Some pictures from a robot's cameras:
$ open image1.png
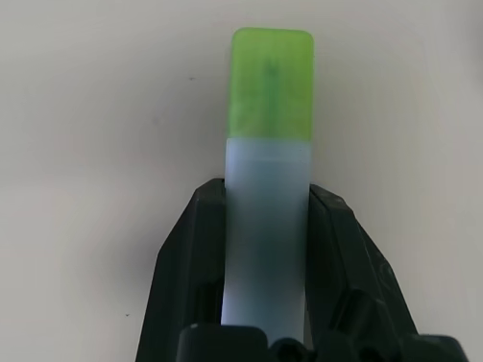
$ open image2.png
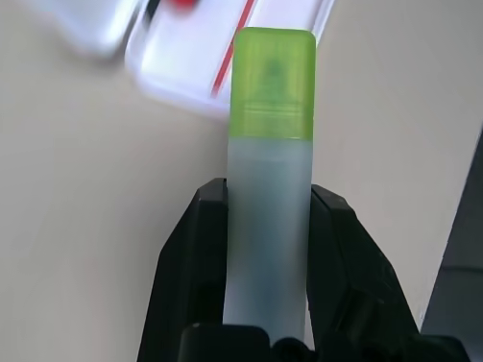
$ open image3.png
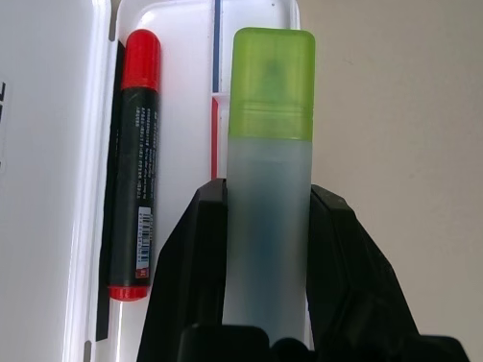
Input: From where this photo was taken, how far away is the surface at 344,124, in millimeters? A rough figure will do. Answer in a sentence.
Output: The distance between the lens and the surface at 344,124 is 168 millimetres.
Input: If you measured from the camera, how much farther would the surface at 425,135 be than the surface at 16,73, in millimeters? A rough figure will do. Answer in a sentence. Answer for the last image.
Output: Compared with the surface at 16,73, the surface at 425,135 is farther from the lens by 23 millimetres.
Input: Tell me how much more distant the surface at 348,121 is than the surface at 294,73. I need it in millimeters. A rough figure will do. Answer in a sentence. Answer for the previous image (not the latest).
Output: The difference in camera distance, the surface at 348,121 minus the surface at 294,73, is 73 millimetres.
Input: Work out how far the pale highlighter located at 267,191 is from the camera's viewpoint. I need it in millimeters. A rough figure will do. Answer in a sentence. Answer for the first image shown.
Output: Seen from the camera, the pale highlighter located at 267,191 lies at a depth of 106 millimetres.
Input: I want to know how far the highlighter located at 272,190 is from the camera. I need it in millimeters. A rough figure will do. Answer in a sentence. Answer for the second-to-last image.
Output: The distance between the lens and the highlighter located at 272,190 is 107 millimetres.
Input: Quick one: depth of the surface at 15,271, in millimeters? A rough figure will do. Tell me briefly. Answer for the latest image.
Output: The surface at 15,271 sits 131 millimetres from the camera.
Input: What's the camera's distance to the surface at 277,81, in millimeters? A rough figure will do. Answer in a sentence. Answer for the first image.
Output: Seen from the camera, the surface at 277,81 lies at a depth of 107 millimetres.
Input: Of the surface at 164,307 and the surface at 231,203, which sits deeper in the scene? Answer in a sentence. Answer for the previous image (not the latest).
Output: Given the surface at 164,307 and the surface at 231,203, the farther one from the lens is the surface at 231,203.
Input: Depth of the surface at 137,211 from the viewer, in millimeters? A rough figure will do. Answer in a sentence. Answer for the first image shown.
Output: The surface at 137,211 appears at a camera distance of 119 millimetres.
